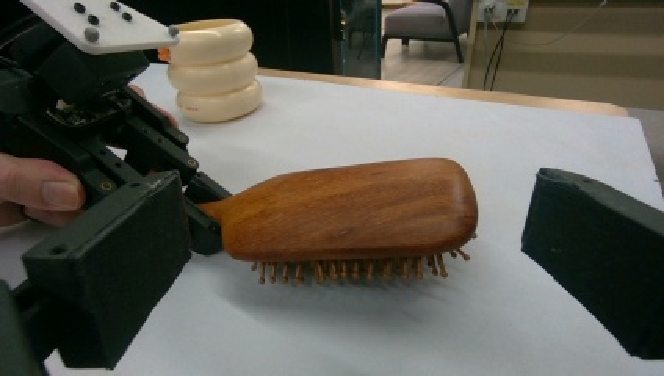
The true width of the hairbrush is 0.060 m.
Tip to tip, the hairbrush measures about 0.122 m.
